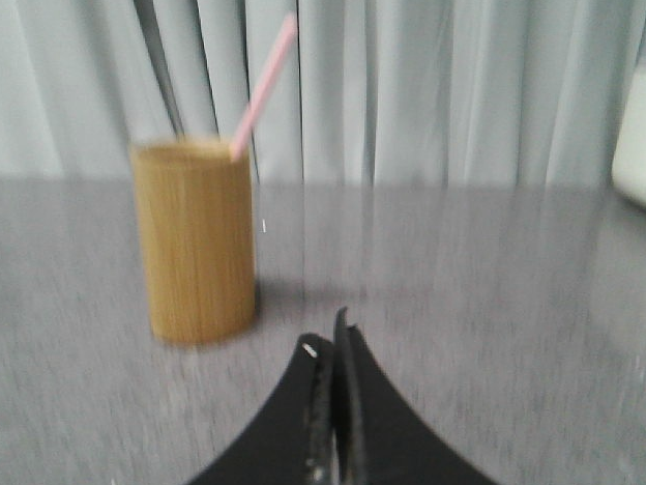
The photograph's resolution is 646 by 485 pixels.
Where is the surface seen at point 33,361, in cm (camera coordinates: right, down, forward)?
(-19.8, 8.1, 35.4)

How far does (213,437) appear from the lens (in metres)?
0.286

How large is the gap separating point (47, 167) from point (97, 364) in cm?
58.3

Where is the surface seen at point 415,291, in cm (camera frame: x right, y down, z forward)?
(8.1, 4.3, 44.8)

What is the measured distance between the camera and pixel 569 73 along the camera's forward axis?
2.267 ft

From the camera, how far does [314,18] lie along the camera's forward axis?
69.3 cm

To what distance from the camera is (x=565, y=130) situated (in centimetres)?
72.1

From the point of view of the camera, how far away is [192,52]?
2.393 ft

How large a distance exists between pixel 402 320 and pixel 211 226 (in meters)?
0.165

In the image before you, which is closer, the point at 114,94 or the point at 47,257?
the point at 47,257

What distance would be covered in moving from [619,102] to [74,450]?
2.470 ft

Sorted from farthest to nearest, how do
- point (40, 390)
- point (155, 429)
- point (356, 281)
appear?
point (356, 281), point (40, 390), point (155, 429)

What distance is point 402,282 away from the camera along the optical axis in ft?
1.528

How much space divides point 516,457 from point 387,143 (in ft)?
1.797

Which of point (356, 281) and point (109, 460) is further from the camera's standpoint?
point (356, 281)

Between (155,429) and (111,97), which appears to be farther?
(111,97)

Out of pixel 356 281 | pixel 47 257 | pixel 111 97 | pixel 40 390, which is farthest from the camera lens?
pixel 111 97

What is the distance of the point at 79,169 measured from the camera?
812 mm

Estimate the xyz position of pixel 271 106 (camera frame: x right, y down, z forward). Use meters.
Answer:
(-0.076, -0.202, 0.751)

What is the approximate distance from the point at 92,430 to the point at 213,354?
9.1cm

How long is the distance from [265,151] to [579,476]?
2.027 feet

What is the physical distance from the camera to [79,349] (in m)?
0.367

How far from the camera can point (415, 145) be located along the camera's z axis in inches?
29.77
